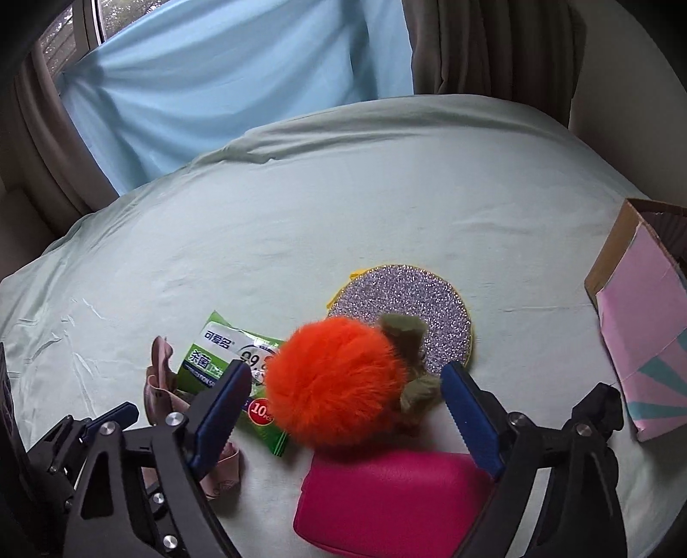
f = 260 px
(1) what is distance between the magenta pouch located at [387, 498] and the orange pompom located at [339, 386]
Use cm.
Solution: Straight line: 5.7 centimeters.
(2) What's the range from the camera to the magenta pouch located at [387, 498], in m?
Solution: The magenta pouch located at [387, 498] sits about 0.087 meters away.
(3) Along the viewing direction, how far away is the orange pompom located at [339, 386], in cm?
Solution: 10.3 centimeters.
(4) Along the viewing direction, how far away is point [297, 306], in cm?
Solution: That's 20.3 centimeters.
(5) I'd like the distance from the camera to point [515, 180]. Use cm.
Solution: It's roughly 25.7 centimeters from the lens.
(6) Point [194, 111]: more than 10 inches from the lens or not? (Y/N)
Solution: Y
